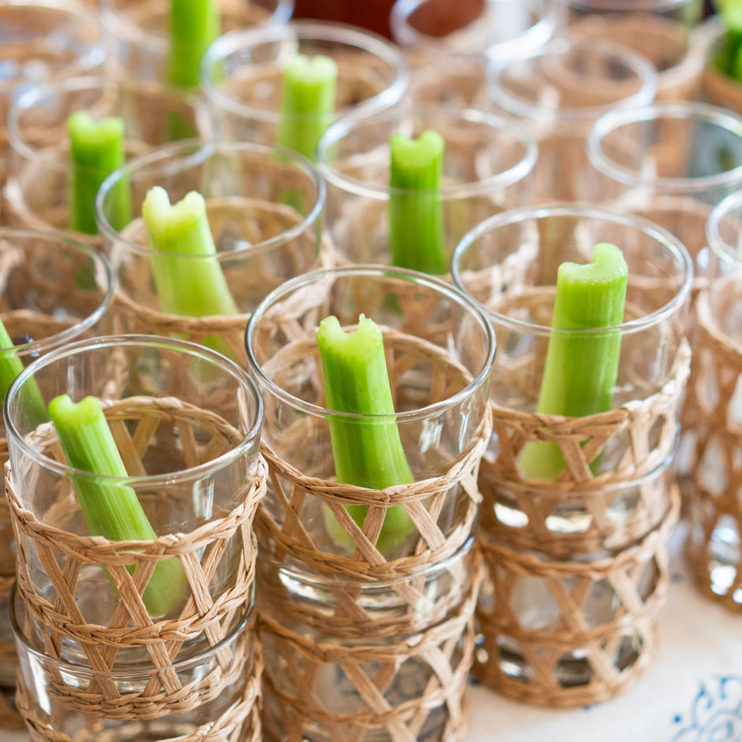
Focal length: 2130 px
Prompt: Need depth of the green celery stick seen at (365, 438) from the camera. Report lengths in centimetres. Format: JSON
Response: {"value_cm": 68.6}

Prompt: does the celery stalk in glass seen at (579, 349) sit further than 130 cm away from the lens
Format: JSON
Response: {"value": false}

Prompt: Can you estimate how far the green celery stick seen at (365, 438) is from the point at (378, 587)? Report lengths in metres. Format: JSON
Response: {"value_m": 0.060}

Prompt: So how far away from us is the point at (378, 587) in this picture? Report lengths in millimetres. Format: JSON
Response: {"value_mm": 715}

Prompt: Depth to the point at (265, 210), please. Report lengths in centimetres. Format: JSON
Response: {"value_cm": 83.0}

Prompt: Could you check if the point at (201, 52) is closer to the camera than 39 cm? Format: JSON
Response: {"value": false}

